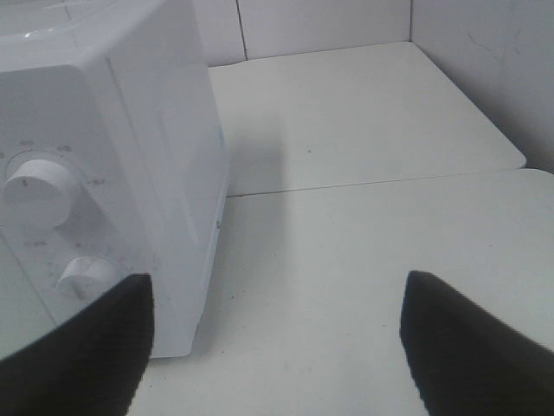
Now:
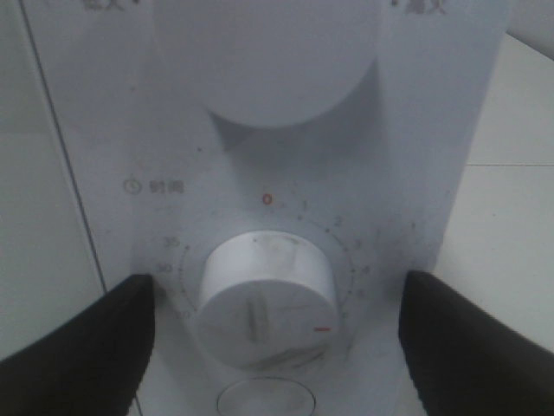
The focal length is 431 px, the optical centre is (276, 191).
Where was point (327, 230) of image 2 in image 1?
[106, 254]
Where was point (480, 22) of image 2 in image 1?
[122, 184]
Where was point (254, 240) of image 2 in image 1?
[77, 260]
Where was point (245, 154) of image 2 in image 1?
[63, 229]
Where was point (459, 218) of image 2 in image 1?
[306, 228]
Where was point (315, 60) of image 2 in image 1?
[55, 209]
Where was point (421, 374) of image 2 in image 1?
on the gripper
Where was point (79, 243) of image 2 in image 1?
[15, 265]
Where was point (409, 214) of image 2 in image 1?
[135, 245]
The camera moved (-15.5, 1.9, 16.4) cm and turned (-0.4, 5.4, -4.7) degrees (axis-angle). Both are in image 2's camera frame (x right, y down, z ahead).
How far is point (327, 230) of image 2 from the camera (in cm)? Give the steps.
In image 1: (106, 254)
Lens distortion: small
Without the rotation = (106, 254) rotated by (0.4, -5.4, 4.7) degrees = (53, 237)
Parallax in x = 53 - 327 = -274 px
Pixels from centre = 53 - 276 = -223 px
Depth = (focal length * move right - pixels from centre * move ahead) / parallax = (431 * (-15.5) - (-223) * 16.4) / (-274) = (-6680.5 - (-3657.2)) / (-274) = -3023.3 / (-274) = 11.0 cm
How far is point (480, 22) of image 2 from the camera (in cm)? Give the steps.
In image 1: (122, 184)
Lens distortion: small
Without the rotation = (122, 184) rotated by (0.4, -5.4, 4.7) degrees = (76, 166)
Parallax in x = 76 - 480 = -404 px
Pixels from centre = 76 - 276 = -200 px
Depth = (focal length * move right - pixels from centre * move ahead) / parallax = (431 * (-15.5) - (-200) * 16.4) / (-404) = (-6680.5 - (-3280)) / (-404) = -3400.5 / (-404) = 8.4 cm
